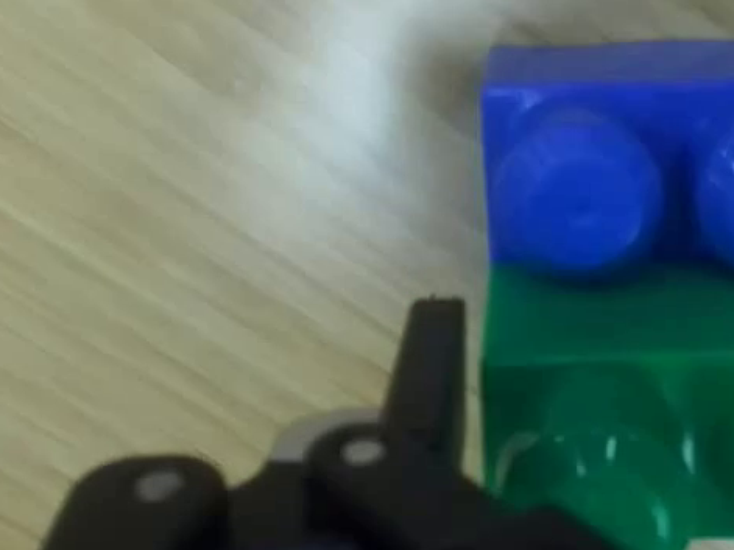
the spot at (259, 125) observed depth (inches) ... 9.0
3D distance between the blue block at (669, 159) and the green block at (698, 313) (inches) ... 1.0
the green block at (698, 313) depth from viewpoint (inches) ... 6.3
